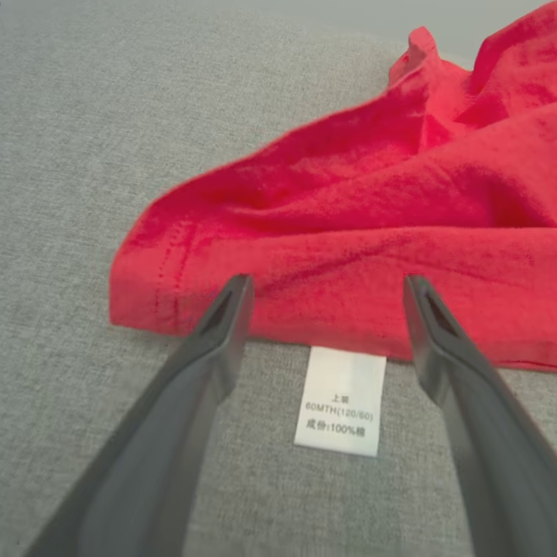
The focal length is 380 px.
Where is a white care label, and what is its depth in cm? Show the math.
Pixel: (345, 374)
Edges: (335, 450), (350, 352)
Apparent size = √((350 − 335)² + (450 − 352)²) = 99 px
Actual size ≈ 3.1 cm
Depth = focal length × actual size / apparent size = 380 × 3.1 / 99 = 11.9 cm
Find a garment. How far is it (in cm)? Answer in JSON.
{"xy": [459, 182], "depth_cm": 13.8}
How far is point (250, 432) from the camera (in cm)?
11.4
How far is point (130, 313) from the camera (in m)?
0.111
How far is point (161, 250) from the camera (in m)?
0.114
